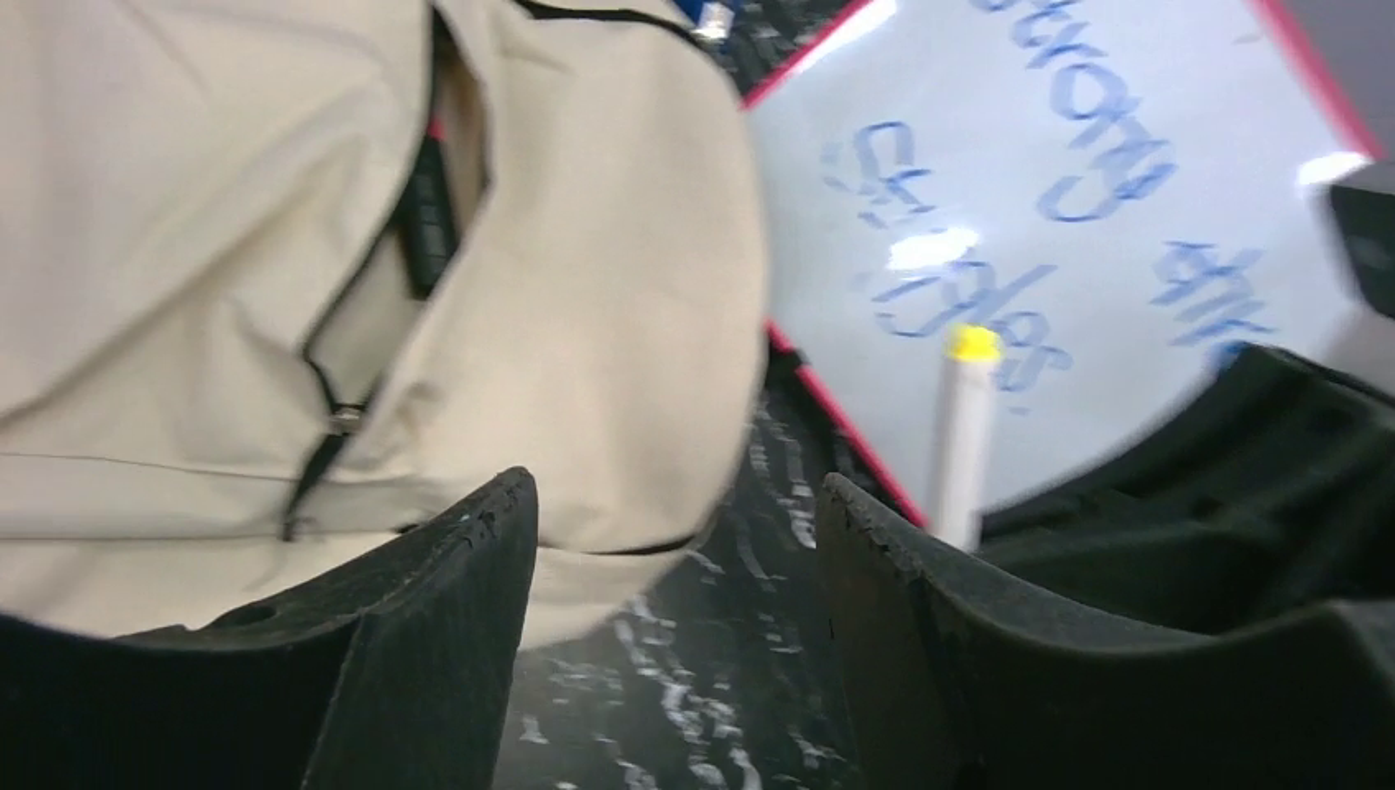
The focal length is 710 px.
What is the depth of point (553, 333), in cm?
34.4
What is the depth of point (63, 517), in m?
0.240
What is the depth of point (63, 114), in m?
0.245
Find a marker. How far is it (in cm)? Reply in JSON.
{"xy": [976, 354], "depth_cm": 17.8}
